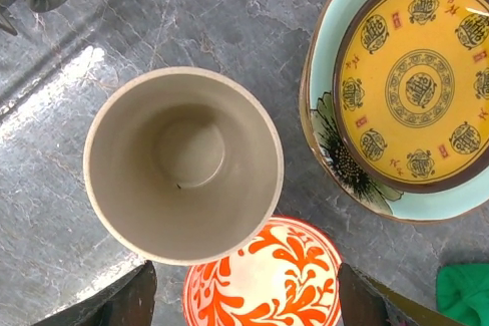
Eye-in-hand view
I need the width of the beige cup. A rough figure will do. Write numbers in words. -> nine centimetres
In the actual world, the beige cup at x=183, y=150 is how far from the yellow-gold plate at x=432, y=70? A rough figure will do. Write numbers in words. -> nineteen centimetres
